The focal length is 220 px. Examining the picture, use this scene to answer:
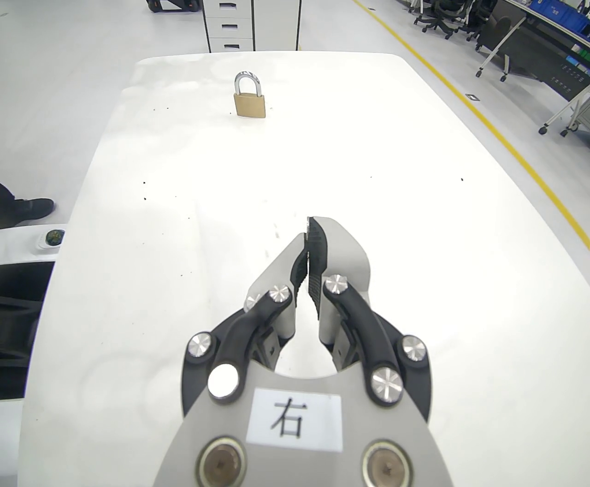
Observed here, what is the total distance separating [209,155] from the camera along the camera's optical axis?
29.7cm

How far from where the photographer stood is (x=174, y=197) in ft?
0.843

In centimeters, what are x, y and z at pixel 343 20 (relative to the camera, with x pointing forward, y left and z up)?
(290.3, -63.3, 291.7)

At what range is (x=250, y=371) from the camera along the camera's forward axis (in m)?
0.061

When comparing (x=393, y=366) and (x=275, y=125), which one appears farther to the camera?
(x=275, y=125)

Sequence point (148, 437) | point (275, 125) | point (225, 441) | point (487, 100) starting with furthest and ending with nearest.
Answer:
point (487, 100) > point (275, 125) > point (148, 437) > point (225, 441)

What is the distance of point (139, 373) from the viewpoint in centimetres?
16.3

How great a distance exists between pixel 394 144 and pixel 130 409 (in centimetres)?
42.3

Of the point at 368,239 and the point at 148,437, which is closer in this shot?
the point at 148,437

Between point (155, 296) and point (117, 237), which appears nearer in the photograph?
point (155, 296)

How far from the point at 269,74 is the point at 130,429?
21.49 inches

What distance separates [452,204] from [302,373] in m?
0.262

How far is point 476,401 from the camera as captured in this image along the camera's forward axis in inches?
6.37

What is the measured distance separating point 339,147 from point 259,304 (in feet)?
0.953

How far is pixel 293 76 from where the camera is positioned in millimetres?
430

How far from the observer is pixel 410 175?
0.973 ft

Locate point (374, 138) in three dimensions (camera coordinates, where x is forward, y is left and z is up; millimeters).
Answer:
(337, -119, 144)

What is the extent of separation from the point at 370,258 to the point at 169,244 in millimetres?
208

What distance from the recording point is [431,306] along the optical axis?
201 mm

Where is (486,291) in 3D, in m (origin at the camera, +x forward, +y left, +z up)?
(0.212, -0.189, -0.059)

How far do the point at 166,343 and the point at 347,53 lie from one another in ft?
2.127

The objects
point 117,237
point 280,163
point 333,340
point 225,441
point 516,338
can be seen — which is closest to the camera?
point 225,441

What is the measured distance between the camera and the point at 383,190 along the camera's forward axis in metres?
0.278
